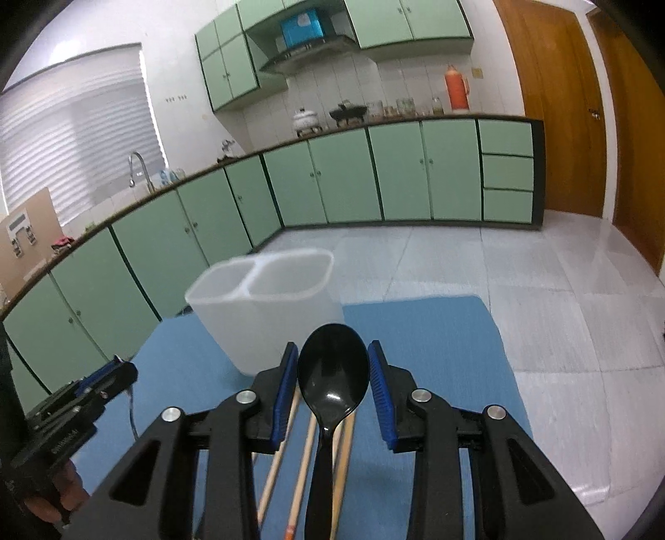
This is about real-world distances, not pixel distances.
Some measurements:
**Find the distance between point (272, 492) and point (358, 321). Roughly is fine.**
Around 0.23 meters.

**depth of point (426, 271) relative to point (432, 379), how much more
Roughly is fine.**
Around 1.04 meters.

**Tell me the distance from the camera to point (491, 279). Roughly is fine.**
Around 1.08 meters.

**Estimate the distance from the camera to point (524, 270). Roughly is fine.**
Around 1.06 meters.

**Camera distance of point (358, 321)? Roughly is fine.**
Around 0.34 meters.

